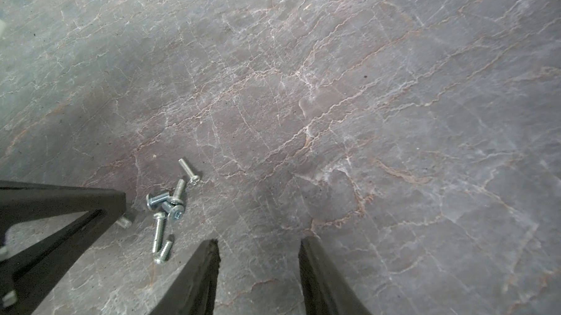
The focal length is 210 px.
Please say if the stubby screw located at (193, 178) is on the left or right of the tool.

Left

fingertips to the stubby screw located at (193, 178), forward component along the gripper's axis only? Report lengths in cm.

5.9 cm

